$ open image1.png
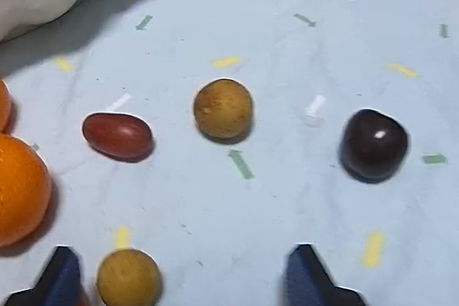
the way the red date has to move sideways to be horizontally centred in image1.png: right.
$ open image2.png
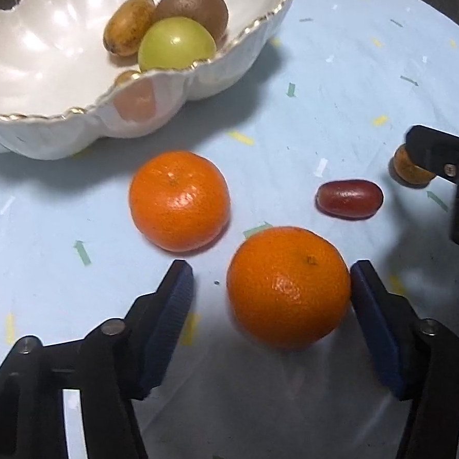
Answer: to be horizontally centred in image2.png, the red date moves left.
